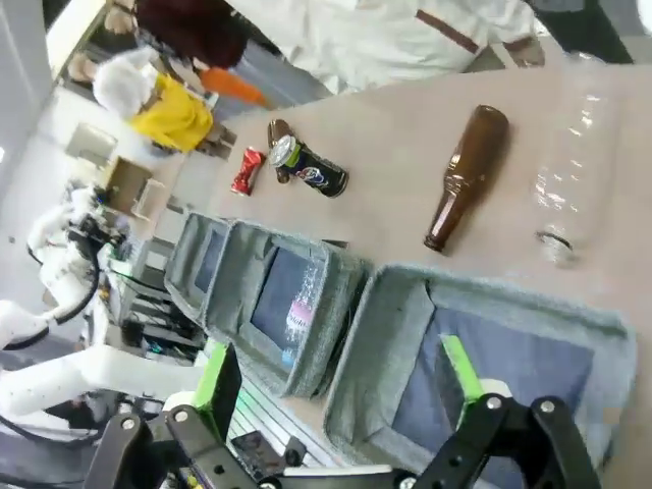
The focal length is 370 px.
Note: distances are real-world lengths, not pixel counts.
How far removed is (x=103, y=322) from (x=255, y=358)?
212.0cm

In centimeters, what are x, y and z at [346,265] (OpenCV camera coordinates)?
(2.6, 1.7, 48.1)

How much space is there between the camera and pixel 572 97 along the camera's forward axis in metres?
0.367

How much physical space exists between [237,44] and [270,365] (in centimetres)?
191.2

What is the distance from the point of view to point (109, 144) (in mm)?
4395

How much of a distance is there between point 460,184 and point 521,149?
0.316ft

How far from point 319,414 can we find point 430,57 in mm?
639

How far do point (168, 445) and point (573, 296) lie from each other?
37.1 centimetres

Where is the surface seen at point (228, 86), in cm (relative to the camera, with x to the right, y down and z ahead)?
(-74.0, -125.1, 254.4)

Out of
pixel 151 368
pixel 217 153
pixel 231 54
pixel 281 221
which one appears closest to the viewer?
pixel 281 221

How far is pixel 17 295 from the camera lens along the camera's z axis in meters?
3.491

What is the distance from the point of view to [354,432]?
0.408 meters

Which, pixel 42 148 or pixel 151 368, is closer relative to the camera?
pixel 151 368

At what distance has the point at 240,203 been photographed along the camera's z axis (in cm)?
92.7

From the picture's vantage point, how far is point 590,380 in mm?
266

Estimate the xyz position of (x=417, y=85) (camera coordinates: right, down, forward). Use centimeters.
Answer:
(15.7, -29.0, 58.7)

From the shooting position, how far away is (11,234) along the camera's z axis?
11.362ft

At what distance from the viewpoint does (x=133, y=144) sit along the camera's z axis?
4.580 metres

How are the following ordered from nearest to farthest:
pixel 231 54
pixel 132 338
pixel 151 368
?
pixel 151 368 < pixel 231 54 < pixel 132 338

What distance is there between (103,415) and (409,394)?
113.64 inches

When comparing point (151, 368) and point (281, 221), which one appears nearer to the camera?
point (281, 221)

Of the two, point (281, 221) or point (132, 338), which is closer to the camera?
point (281, 221)

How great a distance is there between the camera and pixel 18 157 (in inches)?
136.75
